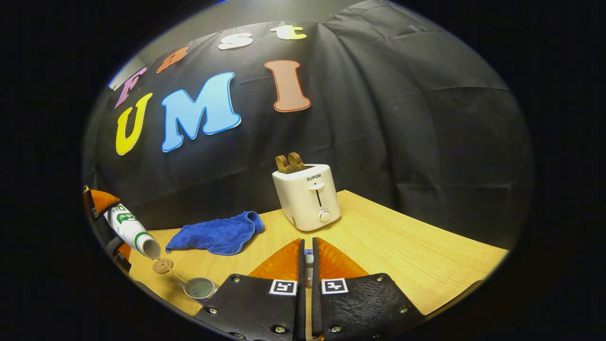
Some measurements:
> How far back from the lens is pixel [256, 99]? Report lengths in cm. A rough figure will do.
47 cm
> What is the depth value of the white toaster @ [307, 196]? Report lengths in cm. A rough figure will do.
31 cm
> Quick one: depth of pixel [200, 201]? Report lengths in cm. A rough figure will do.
44 cm
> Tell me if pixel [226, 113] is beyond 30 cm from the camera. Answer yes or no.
Yes
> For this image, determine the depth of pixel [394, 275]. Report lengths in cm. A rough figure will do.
13 cm
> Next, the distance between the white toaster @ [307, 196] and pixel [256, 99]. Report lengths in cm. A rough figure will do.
44 cm
